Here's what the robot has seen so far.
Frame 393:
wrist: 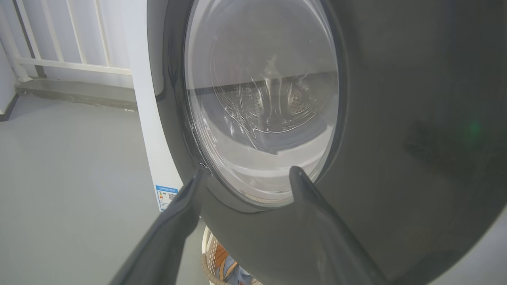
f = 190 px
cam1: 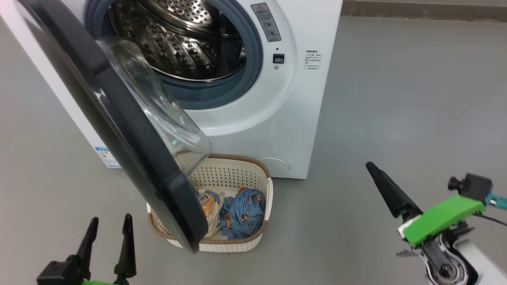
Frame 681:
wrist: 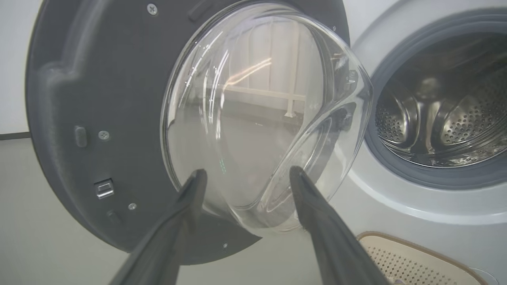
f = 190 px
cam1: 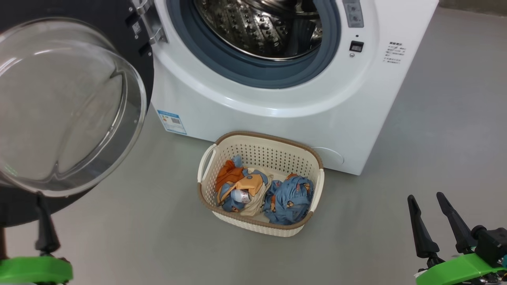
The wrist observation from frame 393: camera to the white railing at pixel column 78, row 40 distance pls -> Depth: 1053 mm.
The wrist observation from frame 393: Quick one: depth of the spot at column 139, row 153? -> I'd estimate 892 mm.
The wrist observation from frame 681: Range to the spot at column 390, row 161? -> Close to 458 mm.
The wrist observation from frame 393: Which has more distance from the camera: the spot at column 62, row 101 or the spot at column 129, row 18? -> the spot at column 62, row 101
